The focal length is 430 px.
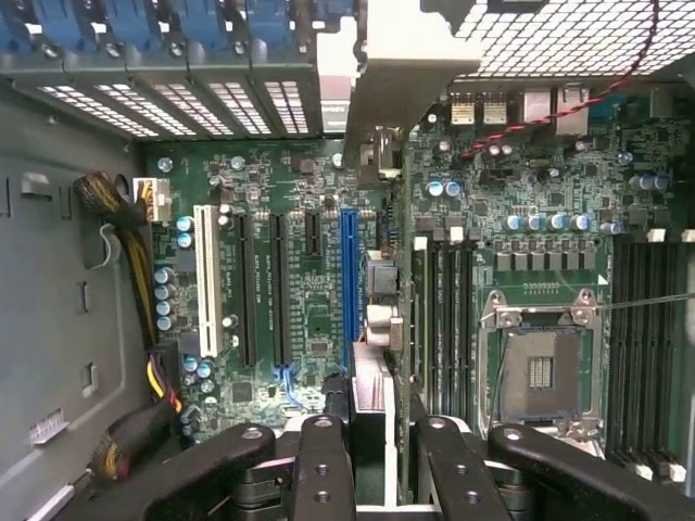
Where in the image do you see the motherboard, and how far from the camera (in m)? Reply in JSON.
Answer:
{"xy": [520, 250], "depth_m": 0.253}

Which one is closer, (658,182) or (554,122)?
(554,122)

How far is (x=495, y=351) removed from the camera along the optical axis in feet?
0.844

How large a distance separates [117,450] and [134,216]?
0.105 metres

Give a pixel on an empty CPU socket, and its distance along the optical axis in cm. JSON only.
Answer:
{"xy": [539, 372], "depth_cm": 26.0}

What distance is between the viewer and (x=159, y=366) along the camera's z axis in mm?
226

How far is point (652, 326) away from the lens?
10.09 inches

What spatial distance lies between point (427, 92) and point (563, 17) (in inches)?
3.66

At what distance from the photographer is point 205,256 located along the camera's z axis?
23.8 centimetres

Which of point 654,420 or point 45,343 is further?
point 654,420

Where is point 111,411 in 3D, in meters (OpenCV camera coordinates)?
(-0.117, 0.073, 0.211)

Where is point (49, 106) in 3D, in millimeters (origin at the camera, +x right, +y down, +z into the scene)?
(-120, -64, 170)

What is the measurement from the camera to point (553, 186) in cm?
25.1

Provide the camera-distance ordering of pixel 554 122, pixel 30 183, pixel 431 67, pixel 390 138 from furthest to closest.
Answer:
pixel 554 122
pixel 30 183
pixel 390 138
pixel 431 67

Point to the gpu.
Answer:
(374, 140)

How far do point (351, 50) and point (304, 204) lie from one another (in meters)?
0.116

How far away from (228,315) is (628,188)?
0.249m

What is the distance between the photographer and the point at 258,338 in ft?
0.831

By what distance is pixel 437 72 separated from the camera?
87 millimetres

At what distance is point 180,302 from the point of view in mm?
250
